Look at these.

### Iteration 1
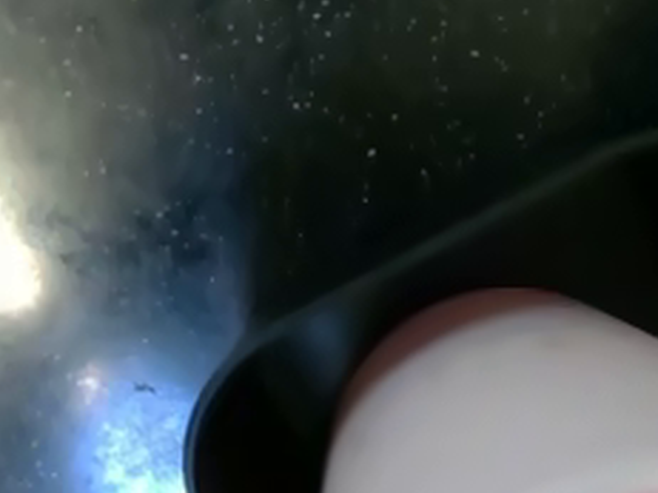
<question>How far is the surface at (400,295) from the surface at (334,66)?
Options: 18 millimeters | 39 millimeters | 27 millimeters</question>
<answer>39 millimeters</answer>
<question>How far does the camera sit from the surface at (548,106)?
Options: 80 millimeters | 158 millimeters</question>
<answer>158 millimeters</answer>
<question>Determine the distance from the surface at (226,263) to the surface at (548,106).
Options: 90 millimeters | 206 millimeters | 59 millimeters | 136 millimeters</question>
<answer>59 millimeters</answer>

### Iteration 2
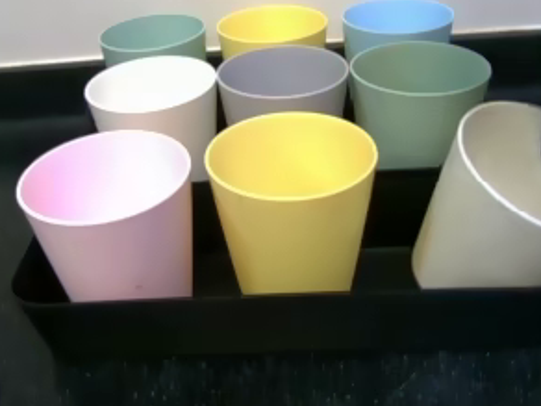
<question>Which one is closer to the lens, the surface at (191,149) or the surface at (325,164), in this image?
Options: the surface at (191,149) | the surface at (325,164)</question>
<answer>the surface at (325,164)</answer>
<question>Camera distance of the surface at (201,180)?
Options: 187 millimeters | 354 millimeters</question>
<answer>354 millimeters</answer>
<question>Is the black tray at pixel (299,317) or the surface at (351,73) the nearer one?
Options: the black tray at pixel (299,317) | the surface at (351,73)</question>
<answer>the black tray at pixel (299,317)</answer>
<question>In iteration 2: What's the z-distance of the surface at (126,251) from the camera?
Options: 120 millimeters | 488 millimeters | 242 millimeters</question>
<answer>242 millimeters</answer>
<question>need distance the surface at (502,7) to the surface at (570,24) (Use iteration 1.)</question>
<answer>12 millimeters</answer>

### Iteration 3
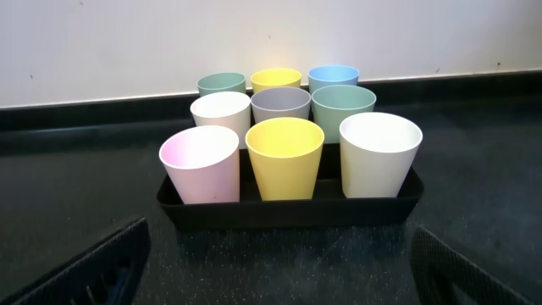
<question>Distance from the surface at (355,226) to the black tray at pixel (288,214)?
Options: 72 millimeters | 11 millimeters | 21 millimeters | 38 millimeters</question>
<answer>72 millimeters</answer>
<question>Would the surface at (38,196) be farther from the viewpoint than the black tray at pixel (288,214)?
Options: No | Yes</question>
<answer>Yes</answer>
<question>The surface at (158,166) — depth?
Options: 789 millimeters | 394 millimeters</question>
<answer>394 millimeters</answer>
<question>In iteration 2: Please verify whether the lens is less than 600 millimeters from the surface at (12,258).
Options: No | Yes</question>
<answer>Yes</answer>
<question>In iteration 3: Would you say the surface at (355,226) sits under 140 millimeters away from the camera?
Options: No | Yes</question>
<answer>No</answer>
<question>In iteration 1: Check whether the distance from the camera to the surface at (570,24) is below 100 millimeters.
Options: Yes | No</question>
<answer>No</answer>
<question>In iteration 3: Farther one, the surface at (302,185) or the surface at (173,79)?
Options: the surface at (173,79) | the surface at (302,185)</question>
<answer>the surface at (173,79)</answer>
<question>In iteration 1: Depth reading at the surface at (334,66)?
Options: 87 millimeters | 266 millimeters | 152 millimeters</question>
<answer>152 millimeters</answer>
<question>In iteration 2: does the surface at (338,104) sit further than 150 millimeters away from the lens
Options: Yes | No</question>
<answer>Yes</answer>
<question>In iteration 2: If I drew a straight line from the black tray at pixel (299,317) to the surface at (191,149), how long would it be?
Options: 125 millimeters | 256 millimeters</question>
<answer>125 millimeters</answer>
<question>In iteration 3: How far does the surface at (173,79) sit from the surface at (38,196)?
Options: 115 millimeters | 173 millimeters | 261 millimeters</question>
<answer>261 millimeters</answer>
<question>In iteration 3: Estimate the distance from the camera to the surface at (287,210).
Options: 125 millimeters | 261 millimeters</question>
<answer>261 millimeters</answer>
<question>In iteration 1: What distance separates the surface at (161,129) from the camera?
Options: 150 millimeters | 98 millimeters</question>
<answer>150 millimeters</answer>
